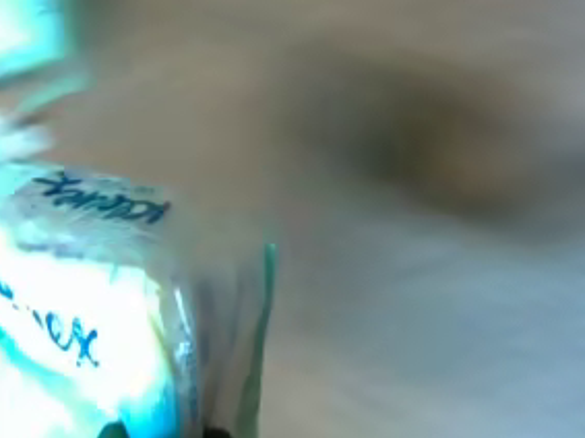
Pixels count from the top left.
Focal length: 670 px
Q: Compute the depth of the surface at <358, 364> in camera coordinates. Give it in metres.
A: 0.174
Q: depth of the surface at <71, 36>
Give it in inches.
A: 7.5
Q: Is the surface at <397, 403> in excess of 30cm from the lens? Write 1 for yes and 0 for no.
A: 0
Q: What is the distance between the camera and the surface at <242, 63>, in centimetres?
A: 15.7
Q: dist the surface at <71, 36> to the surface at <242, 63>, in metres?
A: 0.066
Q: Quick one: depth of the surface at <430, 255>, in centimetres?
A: 14.8
